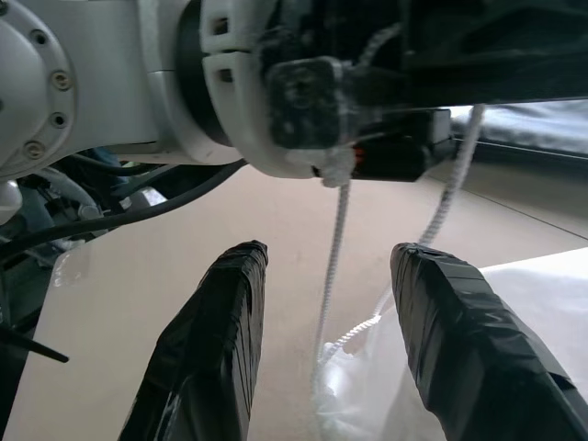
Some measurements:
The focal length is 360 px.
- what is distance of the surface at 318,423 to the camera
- around 18.6 cm
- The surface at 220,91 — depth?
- around 9.0 cm
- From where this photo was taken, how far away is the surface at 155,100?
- around 10.2 cm
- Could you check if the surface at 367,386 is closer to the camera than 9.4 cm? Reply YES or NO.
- NO
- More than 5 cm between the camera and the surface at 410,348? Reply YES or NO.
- YES
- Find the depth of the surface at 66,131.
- around 10.1 cm
